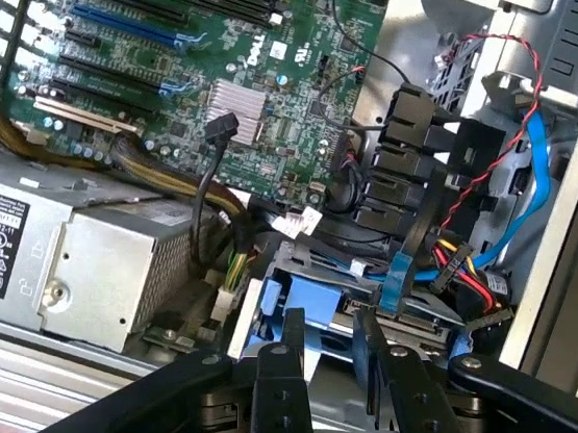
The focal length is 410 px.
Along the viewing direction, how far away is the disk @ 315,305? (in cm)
21.7

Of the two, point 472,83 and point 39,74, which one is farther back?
point 39,74

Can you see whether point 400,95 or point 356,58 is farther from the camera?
point 356,58

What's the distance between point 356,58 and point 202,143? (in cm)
14.9

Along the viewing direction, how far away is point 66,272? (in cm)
20.8

